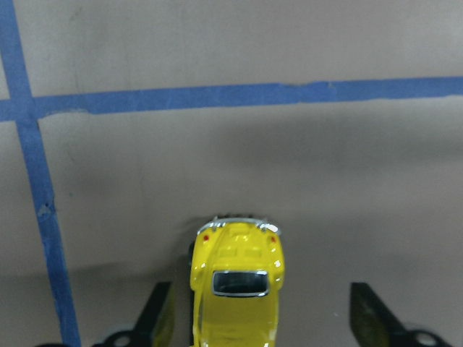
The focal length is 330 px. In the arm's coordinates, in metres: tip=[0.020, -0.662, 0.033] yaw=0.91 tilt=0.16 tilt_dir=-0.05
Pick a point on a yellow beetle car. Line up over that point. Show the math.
Yellow beetle car: at (236, 274)
Where the gripper would land: (258, 292)
Offset right in the image ≈ -0.010 m
Offset up in the image ≈ 0.010 m
Image right, in the arm's axes = (cos(yaw), sin(yaw)) = (cos(0.91), sin(0.91)) = (0.614, 0.790)
Image up, in the arm's axes = (-sin(yaw), cos(yaw)) = (-0.790, 0.614)
Move = offset right × image right + offset up × image up = -0.010 × (0.614, 0.790) + 0.010 × (-0.790, 0.614) = (-0.014, -0.002) m
Goal = tip + move = (0.020, -0.662) + (-0.014, -0.002) = (0.006, -0.664) m
Length of the move = √((-0.014)² + (-0.002)²) = 0.014 m
Lined up before the move (within 0.02 m)? 0.014 < 0.02, so yes
